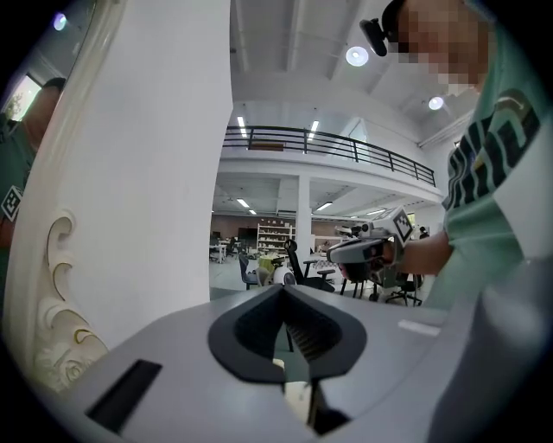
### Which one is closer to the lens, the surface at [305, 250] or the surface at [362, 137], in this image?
the surface at [305, 250]

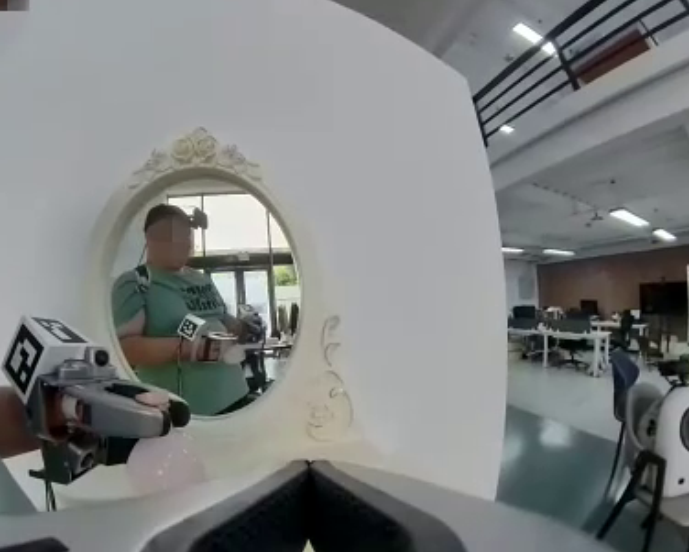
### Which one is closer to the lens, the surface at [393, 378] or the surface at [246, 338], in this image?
the surface at [246, 338]

